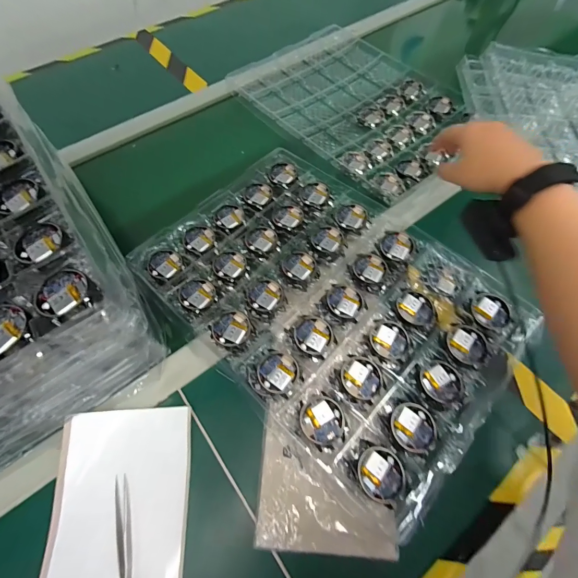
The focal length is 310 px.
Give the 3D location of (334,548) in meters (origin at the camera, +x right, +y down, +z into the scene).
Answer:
(0.041, 0.239, 0.285)

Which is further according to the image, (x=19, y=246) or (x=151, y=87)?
(x=151, y=87)

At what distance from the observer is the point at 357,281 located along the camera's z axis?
0.395m

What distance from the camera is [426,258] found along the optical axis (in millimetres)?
409

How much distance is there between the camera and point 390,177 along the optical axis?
0.491 meters

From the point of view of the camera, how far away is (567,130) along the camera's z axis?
50.6cm

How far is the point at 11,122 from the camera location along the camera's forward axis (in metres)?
0.353

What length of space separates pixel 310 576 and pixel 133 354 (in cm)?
26.3

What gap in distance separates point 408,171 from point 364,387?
355mm

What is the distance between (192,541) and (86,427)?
0.505 ft

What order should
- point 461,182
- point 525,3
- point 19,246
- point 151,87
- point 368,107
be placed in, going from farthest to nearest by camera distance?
point 525,3, point 151,87, point 368,107, point 461,182, point 19,246

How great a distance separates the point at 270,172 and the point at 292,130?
11.9 centimetres

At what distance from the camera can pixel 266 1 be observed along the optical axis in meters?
0.798

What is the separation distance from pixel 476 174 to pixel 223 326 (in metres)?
0.322

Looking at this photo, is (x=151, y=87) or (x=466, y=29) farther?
(x=466, y=29)

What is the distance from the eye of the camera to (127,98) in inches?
24.59

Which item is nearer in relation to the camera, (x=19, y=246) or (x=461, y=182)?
(x=19, y=246)

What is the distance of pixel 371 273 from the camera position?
39.2 centimetres

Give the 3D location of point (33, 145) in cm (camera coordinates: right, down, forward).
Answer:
(-28.4, -15.9, 34.4)

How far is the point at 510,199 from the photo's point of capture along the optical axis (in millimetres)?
295

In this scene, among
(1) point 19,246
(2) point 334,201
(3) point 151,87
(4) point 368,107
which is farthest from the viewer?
(3) point 151,87

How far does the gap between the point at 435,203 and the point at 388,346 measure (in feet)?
0.838

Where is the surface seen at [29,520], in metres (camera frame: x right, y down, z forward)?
(-0.250, 0.223, 0.299)
